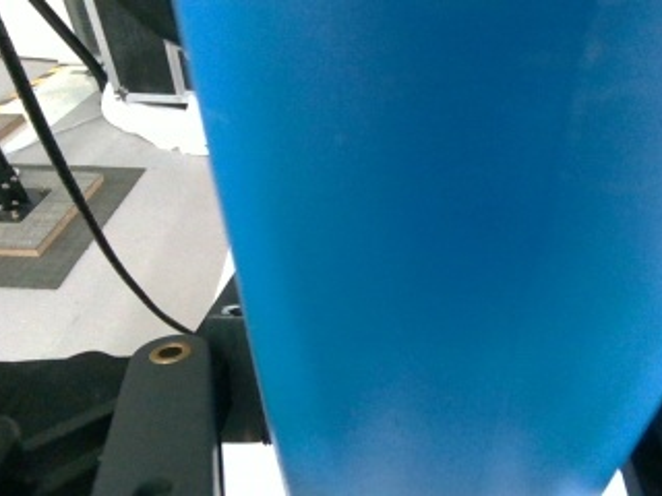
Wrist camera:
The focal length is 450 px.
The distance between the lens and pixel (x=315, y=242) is 2 inches.
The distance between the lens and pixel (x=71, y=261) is 53 inches.
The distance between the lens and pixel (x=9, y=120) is 78 inches.
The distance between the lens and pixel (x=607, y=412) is 2 inches.
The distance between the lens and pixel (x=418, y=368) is 2 inches.
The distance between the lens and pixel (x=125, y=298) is 48 inches.
